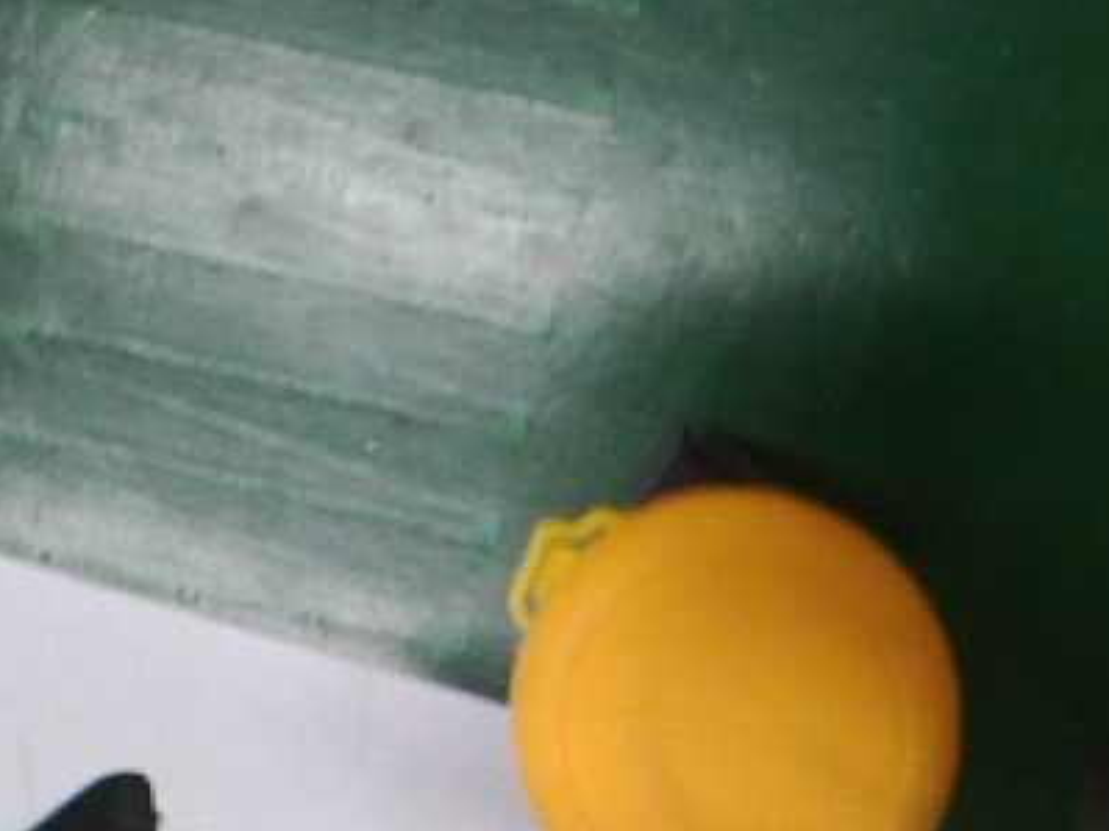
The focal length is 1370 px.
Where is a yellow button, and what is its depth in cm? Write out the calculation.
Pixel: (737, 704)
Endpoints: (515, 715), (960, 715)
Span in pixels = 960 − 515 = 445 px
Real span ≈ 4.9 cm
Depth = focal length × real span / span in pixels = 1370 × 4.9 / 445 = 15.1 cm
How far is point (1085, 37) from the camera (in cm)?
17.6
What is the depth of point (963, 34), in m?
0.177
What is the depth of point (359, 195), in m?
0.187
